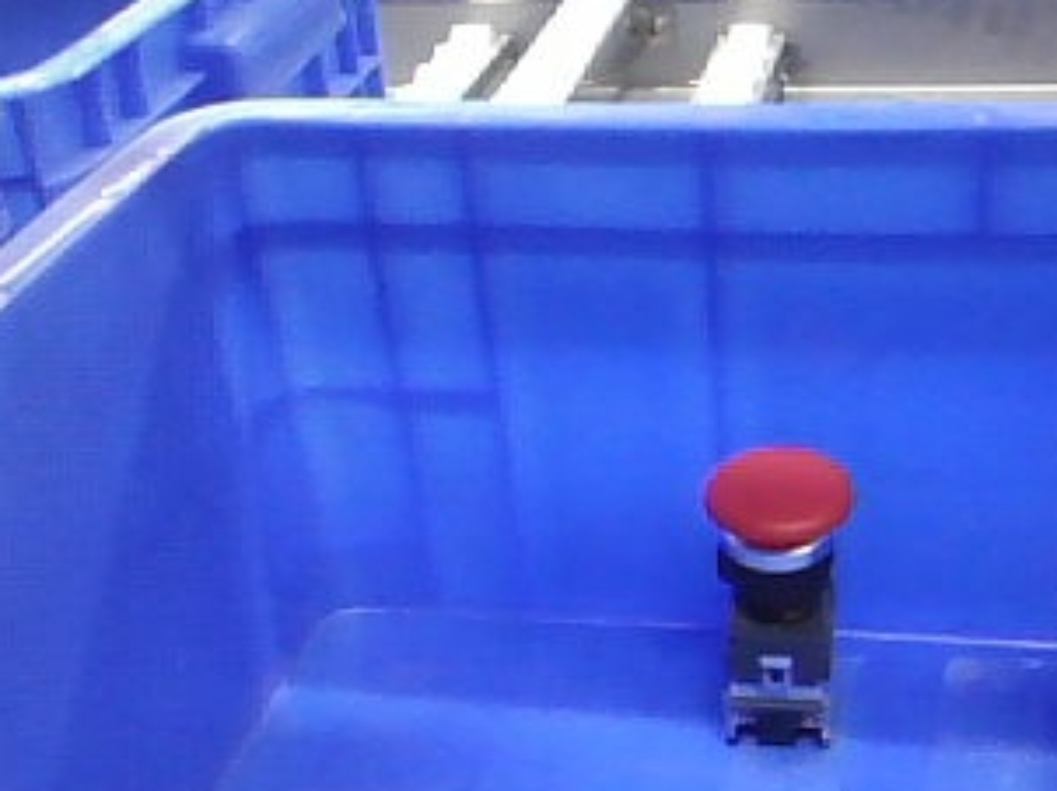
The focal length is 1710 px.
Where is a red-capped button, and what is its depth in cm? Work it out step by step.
Location: (782, 495)
Opposite edges: (705, 500), (852, 500)
Size in pixels = 852 - 705 = 147 px
Actual size ~ 3.6 cm
Depth = focal length * actual size / size in pixels = 1710 * 3.6 / 147 = 41.9 cm
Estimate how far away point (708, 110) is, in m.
0.408
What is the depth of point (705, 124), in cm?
40.3
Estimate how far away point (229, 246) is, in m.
0.434
